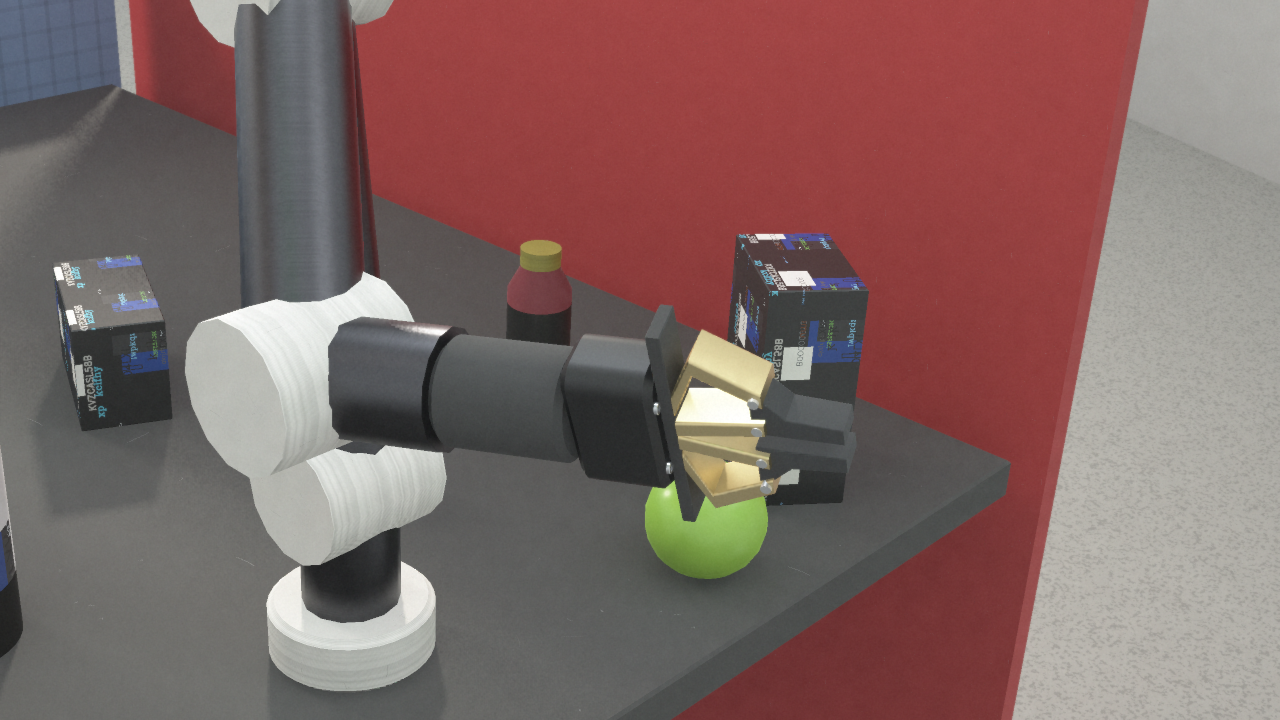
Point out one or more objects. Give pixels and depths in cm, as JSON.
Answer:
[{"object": "bottle", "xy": [539, 296], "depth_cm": 121.0}]

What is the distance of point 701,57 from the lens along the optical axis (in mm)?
1320

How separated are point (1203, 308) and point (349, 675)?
10.902 ft

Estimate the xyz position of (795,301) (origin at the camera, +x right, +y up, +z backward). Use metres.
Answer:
(0.097, 0.037, -1.045)

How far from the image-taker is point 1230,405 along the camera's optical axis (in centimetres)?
342.1

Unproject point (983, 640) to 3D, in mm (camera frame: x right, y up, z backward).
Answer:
(268, -219, -1303)

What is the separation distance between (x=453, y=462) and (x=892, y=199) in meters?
0.380

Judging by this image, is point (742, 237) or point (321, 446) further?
point (742, 237)

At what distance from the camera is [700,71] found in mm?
1325

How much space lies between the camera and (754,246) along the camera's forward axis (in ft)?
3.624

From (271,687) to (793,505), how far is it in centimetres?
37.4

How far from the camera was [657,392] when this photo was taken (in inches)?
25.66

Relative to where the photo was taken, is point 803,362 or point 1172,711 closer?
point 803,362

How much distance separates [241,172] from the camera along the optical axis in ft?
2.453

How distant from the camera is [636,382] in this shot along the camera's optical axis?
0.648 metres

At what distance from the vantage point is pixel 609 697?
3.009 feet

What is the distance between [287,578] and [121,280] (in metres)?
0.354

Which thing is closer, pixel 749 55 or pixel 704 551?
pixel 704 551
